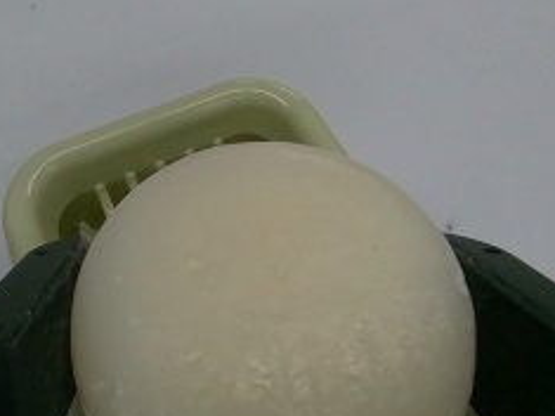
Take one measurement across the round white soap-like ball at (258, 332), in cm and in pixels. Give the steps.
True size ≈ 5.9 cm
Edge pixels: (74, 332), (473, 332)
Size in pixels = 473 - 74 = 399 px
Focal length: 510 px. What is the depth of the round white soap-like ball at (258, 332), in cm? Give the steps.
Distance from the camera = focal length × true size / size in pixels = 510 × 5.9 / 399 = 7.5 cm
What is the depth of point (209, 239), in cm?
7.7
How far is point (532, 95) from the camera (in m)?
0.175
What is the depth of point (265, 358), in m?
0.069
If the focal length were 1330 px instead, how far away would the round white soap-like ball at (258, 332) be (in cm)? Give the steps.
Distance from the camera = focal length × true size / size in pixels = 1330 × 5.9 / 399 = 19.7 cm
